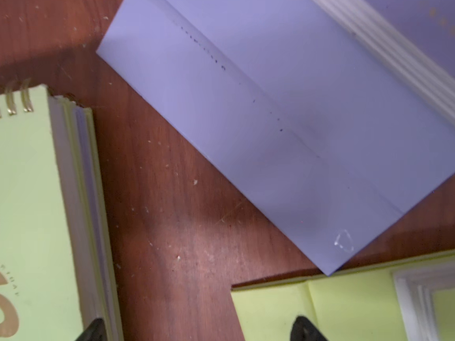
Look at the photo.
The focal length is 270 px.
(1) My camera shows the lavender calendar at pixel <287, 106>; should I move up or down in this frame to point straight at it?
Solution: To be aimed dead at the lavender calendar at pixel <287, 106>, I should move in my camera view up.
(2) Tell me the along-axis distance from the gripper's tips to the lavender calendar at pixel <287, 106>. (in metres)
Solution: The forward distance from the fingertips along the gripper's axis to the lavender calendar at pixel <287, 106> is 0.055 meters.
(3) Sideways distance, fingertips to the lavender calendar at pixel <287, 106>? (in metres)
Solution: In the left-right direction, the lavender calendar at pixel <287, 106> is displaced from the claw by 0.036 meters right.
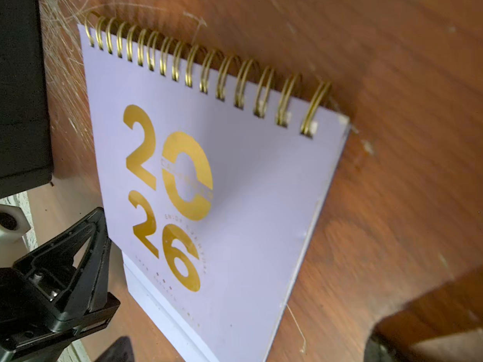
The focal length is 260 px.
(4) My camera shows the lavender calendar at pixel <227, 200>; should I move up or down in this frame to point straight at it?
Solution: To be aimed dead at the lavender calendar at pixel <227, 200>, I should move in my camera view up.
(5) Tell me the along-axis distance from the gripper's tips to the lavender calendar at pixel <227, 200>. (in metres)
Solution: The forward distance from the fingertips along the gripper's axis to the lavender calendar at pixel <227, 200> is 0.042 meters.
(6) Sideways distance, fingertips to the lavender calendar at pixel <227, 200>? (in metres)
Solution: In the left-right direction, the lavender calendar at pixel <227, 200> is displaced from the claw by 0.013 meters left.
